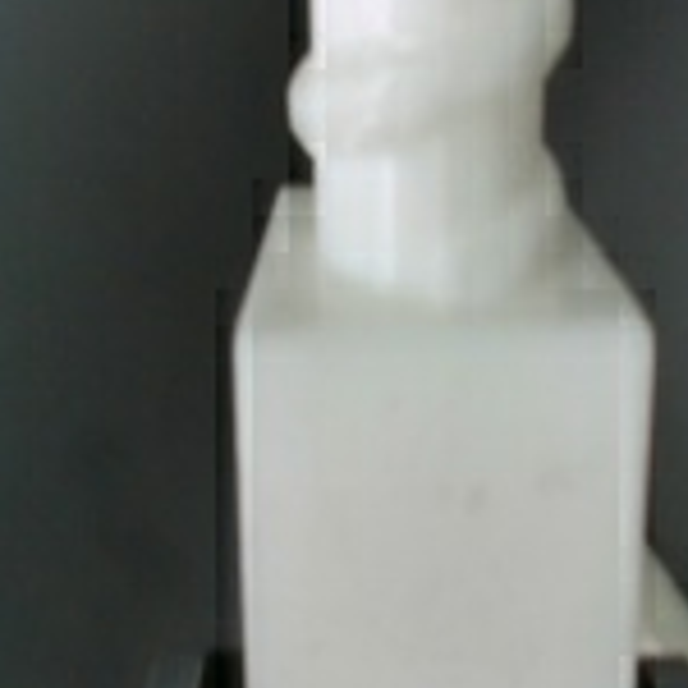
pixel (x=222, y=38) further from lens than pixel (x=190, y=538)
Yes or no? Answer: no
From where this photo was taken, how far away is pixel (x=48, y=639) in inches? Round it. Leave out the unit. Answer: 7
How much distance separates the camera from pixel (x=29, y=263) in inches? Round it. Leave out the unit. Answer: 6
